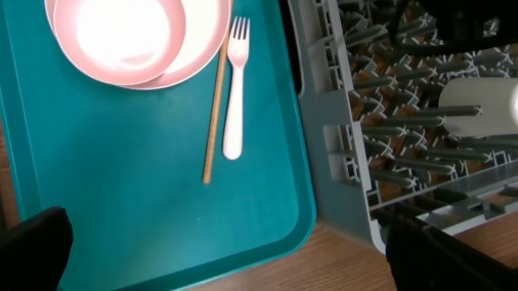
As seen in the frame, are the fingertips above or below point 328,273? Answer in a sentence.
The fingertips appear above point 328,273 in the frame.
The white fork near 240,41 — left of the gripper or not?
no
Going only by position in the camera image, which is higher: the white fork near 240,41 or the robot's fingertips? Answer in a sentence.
In the camera image, the white fork near 240,41 appears higher than the robot's fingertips.
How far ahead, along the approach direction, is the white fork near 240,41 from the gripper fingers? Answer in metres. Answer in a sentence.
Looking down the gripper's axis, the fingertips are behind the white fork near 240,41 by 0.304 m.
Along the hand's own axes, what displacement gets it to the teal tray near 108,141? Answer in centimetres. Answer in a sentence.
Move 12.7 cm to the left, 11.3 cm down and 22.4 cm forward.
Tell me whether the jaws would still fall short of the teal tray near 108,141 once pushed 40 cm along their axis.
no
